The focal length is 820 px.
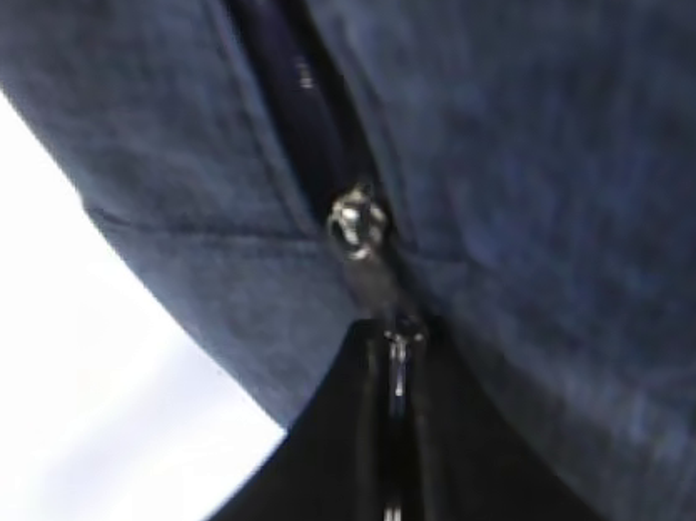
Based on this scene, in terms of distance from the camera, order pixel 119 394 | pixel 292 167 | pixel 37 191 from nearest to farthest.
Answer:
pixel 292 167 < pixel 119 394 < pixel 37 191

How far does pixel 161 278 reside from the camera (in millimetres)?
128

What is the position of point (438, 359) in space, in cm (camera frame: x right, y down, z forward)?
(1.2, 1.3, 10.5)

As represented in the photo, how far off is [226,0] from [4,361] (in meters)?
0.18

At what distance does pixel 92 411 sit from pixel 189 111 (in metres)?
0.14

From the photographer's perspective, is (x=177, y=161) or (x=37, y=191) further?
(x=37, y=191)

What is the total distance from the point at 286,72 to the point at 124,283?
0.528 ft

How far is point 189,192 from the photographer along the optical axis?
11.2cm

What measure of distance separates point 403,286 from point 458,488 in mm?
37

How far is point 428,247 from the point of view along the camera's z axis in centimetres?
10.4

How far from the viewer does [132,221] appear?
12.0 centimetres

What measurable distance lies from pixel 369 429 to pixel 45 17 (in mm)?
59

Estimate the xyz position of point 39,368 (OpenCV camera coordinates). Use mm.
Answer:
(-84, 29, 233)

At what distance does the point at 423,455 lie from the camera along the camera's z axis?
0.09 meters

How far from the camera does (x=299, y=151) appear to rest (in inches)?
4.01

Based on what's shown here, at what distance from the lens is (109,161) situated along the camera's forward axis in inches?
4.35

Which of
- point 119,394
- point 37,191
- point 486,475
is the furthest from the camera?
point 37,191

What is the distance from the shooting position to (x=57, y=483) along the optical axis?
0.685 feet

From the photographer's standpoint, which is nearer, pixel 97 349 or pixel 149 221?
pixel 149 221

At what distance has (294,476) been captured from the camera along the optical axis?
82 millimetres

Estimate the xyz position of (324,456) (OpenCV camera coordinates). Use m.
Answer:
(-0.002, 0.020, 0.085)

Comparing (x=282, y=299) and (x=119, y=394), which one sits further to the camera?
(x=119, y=394)

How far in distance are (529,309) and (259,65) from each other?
0.04m
